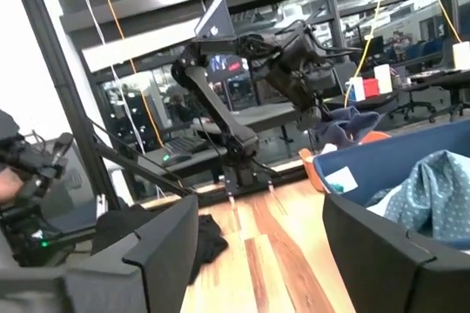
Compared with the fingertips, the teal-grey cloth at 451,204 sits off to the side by 213 mm right.
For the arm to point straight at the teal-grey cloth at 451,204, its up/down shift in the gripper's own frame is 94 mm down.
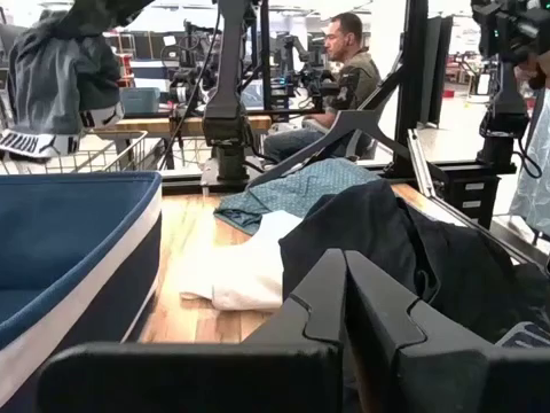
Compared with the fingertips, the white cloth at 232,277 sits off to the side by 110 mm left.
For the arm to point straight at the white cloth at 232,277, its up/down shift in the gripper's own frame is 185 mm down.
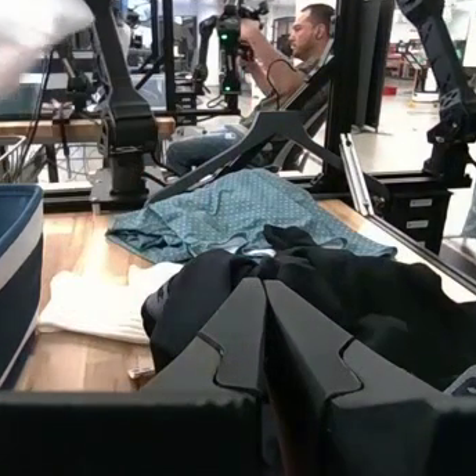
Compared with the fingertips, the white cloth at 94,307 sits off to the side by 154 mm left.
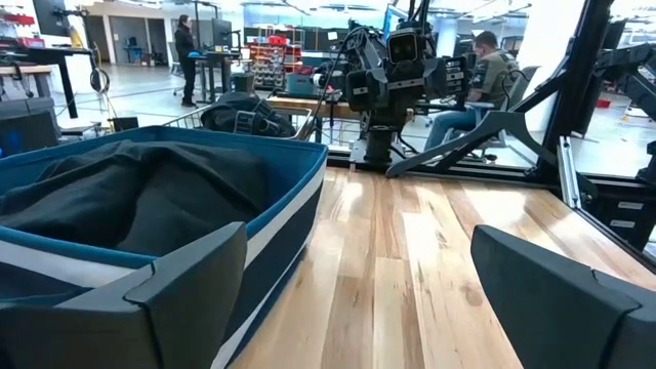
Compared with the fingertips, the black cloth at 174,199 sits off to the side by 162 mm left.
